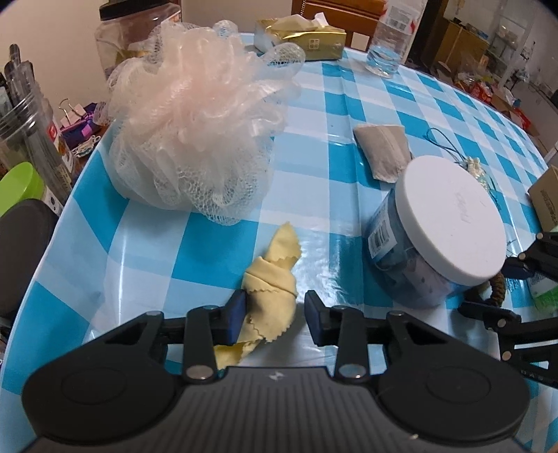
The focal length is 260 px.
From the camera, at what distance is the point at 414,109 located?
0.329 metres

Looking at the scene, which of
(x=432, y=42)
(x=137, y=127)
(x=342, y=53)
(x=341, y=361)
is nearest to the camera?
(x=341, y=361)

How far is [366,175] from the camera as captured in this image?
23.6 cm

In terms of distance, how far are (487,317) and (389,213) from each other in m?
0.119

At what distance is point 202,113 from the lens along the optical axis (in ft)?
0.445

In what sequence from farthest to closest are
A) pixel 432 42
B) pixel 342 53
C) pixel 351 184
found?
pixel 432 42, pixel 342 53, pixel 351 184

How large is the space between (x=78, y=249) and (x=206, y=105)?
0.366 ft

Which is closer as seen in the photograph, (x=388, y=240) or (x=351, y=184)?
(x=388, y=240)

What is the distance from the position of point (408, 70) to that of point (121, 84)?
550 millimetres

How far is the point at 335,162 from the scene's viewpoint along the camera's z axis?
239mm

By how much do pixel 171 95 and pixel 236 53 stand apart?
0.064m

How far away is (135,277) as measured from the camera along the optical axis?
163 mm

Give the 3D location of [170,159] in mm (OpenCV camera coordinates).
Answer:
(-65, -45, 144)

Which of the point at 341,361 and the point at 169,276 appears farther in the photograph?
the point at 169,276

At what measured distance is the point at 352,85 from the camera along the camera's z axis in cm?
33.2

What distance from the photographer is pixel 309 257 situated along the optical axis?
188 mm

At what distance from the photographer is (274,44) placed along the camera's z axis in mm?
319

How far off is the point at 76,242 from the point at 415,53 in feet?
13.662

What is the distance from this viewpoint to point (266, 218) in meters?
0.200

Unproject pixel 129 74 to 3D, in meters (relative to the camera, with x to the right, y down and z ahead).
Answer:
(-0.101, -0.110, 0.132)

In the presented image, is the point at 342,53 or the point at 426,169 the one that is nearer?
the point at 426,169

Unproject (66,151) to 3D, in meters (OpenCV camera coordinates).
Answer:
(-0.185, -0.073, 0.165)

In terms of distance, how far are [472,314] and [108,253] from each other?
282 mm
